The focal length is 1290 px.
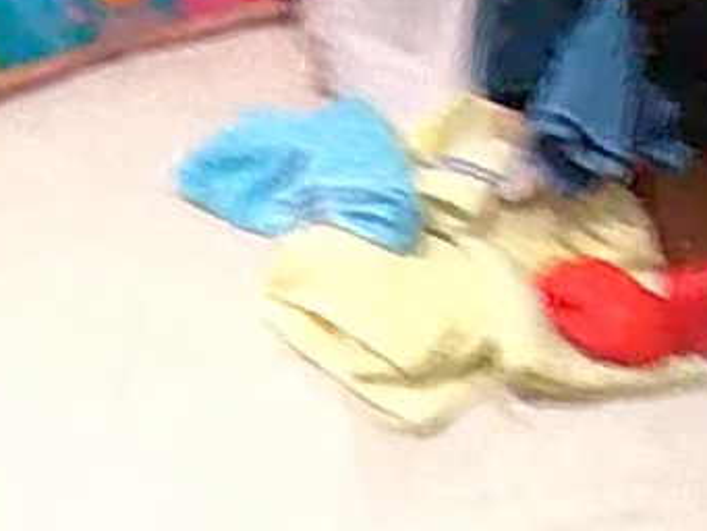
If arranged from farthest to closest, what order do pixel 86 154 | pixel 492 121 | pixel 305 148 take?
pixel 86 154 > pixel 305 148 > pixel 492 121

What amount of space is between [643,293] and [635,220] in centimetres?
6.6

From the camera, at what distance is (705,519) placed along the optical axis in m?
0.909

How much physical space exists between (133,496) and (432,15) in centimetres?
51.1

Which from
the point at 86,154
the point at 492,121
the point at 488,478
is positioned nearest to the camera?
the point at 488,478

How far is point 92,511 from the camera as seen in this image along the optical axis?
1.105 meters

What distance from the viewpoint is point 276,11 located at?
1377 millimetres

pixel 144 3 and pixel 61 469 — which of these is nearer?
pixel 61 469

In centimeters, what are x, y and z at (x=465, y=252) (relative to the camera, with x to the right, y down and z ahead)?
(9.1, -1.1, 104.6)

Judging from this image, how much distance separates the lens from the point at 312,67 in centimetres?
132.8

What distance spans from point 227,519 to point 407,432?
0.182 m

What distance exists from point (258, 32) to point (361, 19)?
0.163m

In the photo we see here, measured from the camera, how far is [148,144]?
1298 mm

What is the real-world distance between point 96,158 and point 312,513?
1.545 feet

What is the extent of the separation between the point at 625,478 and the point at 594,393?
0.071m

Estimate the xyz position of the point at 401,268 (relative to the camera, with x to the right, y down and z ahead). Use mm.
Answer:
(38, 2, 1038)

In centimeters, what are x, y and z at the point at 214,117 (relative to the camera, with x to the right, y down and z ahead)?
(-14.0, -14.9, 129.5)

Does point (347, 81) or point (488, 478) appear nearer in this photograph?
point (488, 478)

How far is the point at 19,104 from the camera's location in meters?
1.329

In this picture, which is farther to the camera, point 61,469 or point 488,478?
point 61,469

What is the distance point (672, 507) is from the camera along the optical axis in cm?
91.9

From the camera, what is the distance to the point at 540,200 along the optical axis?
105.4 centimetres

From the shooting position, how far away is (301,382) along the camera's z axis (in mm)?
1022
